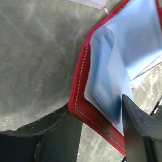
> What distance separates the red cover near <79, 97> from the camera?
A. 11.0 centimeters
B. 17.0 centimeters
A
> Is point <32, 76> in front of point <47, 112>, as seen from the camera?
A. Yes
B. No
A
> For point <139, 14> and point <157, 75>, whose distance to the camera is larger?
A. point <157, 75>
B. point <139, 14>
A
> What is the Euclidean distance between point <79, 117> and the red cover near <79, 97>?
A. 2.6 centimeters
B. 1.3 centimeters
B
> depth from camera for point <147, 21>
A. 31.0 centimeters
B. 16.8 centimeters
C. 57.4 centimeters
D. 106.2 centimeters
B
